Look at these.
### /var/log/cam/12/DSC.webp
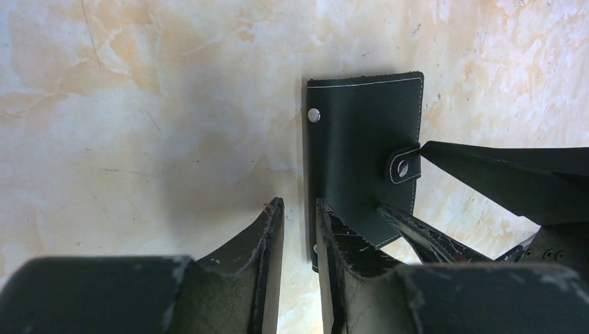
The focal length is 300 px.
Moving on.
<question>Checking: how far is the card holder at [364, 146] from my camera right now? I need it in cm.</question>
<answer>16.3</answer>
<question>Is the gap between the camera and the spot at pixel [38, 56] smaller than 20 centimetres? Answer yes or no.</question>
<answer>yes</answer>
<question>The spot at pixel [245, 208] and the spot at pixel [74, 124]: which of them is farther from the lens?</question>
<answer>spot at pixel [245, 208]</answer>
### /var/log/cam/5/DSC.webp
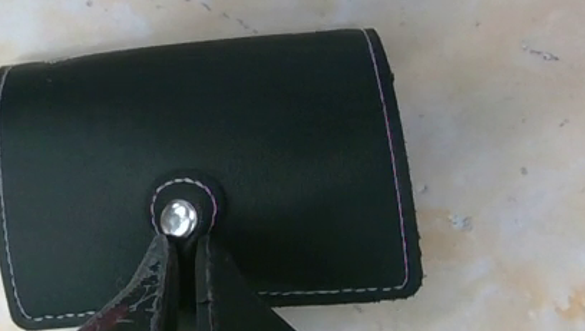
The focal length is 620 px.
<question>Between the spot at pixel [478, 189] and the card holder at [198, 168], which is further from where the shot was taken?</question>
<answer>spot at pixel [478, 189]</answer>
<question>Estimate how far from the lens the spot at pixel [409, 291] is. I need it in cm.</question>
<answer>15.0</answer>
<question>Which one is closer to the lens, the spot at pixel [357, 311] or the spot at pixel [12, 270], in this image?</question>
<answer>spot at pixel [12, 270]</answer>
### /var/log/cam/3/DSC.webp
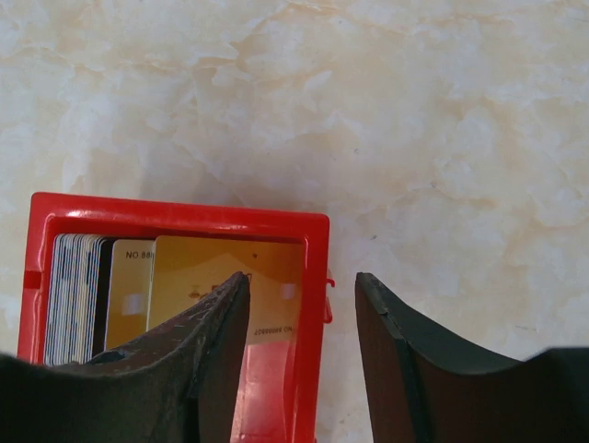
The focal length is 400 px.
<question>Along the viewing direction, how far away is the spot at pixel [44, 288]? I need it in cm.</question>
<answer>16.0</answer>
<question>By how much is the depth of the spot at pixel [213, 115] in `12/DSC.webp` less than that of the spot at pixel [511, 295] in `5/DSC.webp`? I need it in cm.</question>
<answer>5.8</answer>
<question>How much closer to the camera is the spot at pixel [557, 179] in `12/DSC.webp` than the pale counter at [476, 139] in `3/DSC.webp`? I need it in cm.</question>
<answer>10.2</answer>
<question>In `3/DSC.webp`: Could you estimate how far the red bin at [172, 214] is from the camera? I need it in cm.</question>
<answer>15.9</answer>
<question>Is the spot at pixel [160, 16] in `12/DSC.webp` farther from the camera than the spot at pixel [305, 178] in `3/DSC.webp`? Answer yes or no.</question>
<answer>no</answer>
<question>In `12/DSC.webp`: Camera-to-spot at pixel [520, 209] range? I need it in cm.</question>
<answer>16.5</answer>
